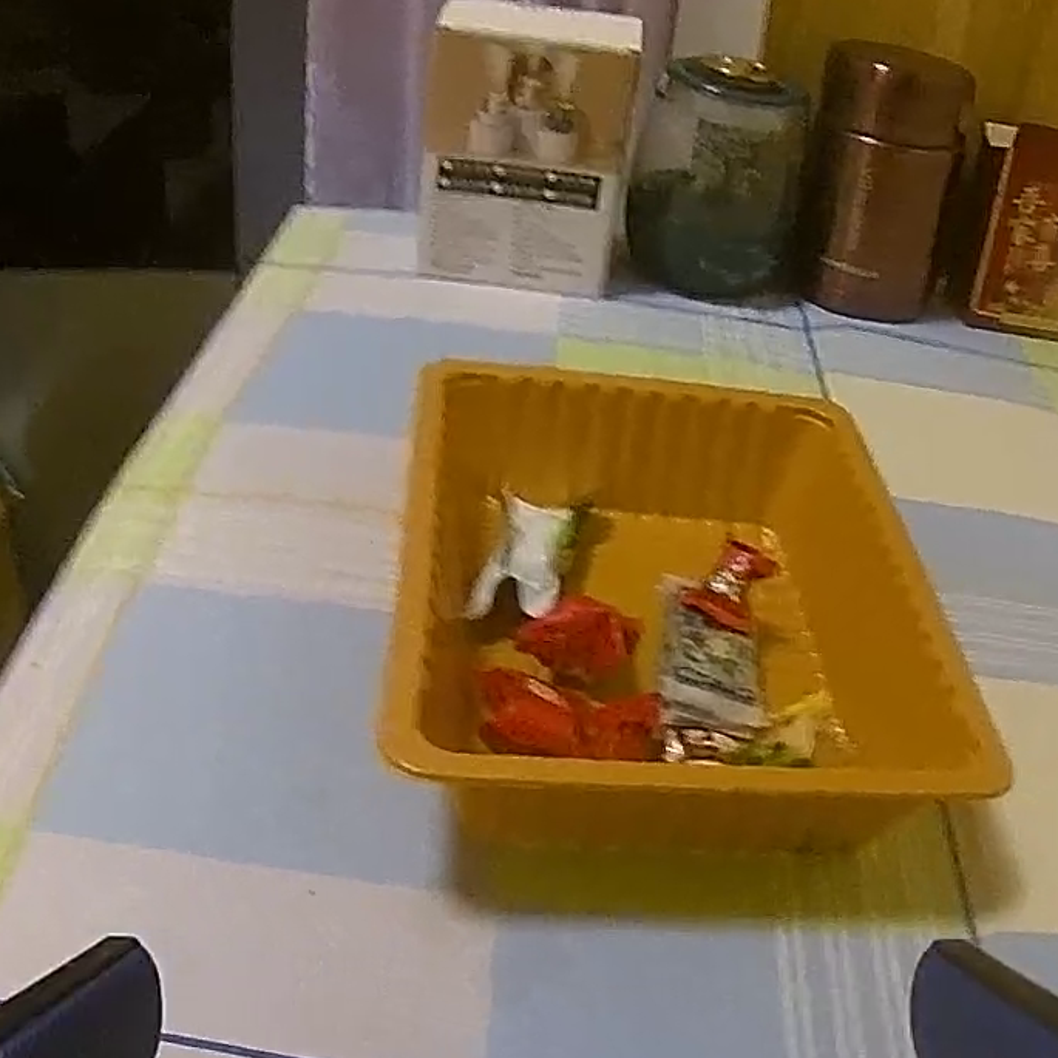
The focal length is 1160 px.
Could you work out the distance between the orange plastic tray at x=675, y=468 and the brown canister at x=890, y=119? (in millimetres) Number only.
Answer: 356
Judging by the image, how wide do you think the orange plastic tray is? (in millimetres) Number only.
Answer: 213
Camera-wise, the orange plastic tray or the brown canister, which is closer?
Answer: orange plastic tray
